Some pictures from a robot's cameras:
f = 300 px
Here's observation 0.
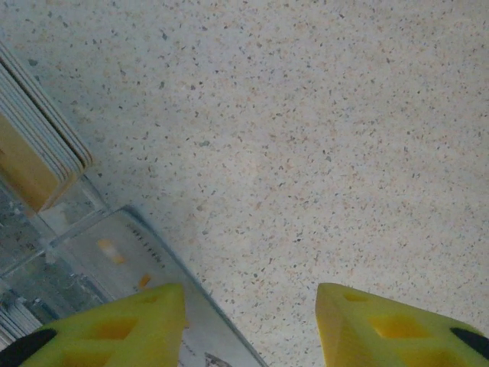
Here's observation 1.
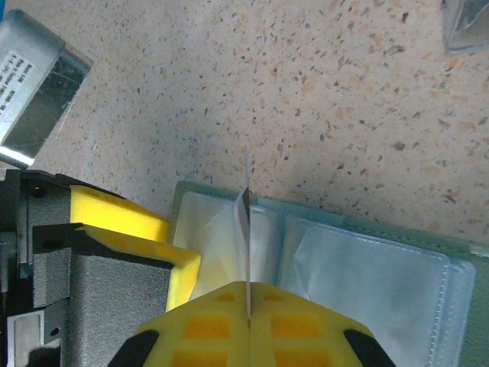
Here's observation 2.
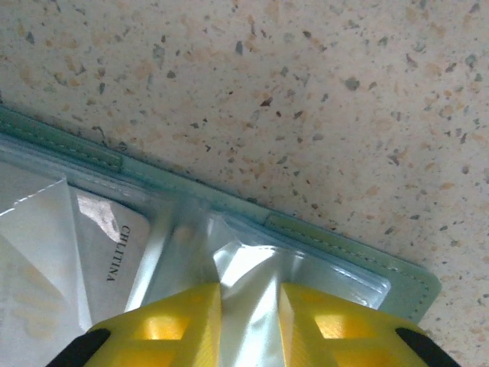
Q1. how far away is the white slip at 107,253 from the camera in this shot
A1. About 8.8 cm from the camera.

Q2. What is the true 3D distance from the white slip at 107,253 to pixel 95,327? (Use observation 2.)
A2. 2.7 cm

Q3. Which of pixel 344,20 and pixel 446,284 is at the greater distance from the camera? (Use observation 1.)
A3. My answer is pixel 344,20.

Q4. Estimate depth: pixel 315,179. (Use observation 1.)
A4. The camera is 13.0 cm from pixel 315,179.

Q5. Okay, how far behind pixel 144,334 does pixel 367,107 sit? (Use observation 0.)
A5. Something like 19.1 cm.

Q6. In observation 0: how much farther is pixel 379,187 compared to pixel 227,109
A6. By about 5.0 cm.

